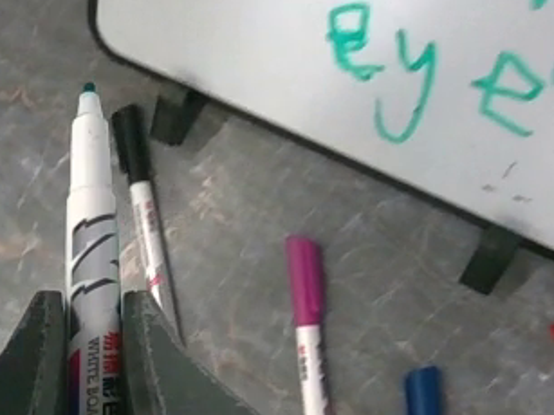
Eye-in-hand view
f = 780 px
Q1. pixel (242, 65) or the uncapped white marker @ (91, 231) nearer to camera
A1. the uncapped white marker @ (91, 231)

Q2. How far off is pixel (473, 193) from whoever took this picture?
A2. approx. 13.2 inches

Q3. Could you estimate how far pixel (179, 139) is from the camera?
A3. approx. 15.0 inches

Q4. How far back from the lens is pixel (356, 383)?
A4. approx. 14.1 inches

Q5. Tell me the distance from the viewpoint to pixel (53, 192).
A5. approx. 15.4 inches

